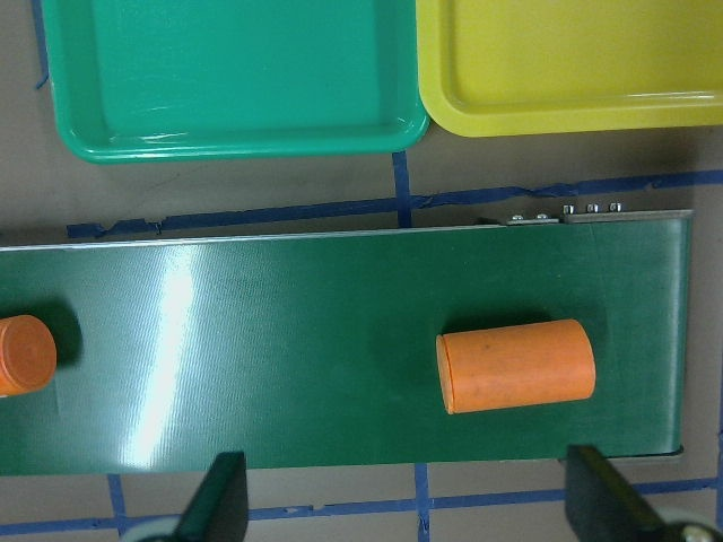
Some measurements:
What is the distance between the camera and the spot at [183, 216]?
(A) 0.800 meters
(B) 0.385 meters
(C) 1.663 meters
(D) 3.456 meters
B
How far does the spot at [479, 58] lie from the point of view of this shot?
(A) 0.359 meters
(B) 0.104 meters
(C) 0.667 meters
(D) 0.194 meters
A
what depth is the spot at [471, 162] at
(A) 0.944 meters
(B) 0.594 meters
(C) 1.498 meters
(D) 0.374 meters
D
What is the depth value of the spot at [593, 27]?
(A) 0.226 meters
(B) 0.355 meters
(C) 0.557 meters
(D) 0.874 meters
B
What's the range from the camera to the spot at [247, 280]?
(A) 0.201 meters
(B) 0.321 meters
B
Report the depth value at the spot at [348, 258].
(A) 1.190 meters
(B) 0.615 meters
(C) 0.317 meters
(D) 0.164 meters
C
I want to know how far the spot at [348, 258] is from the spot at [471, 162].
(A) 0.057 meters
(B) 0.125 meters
B
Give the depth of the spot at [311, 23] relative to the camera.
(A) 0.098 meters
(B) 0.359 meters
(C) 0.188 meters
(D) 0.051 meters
B
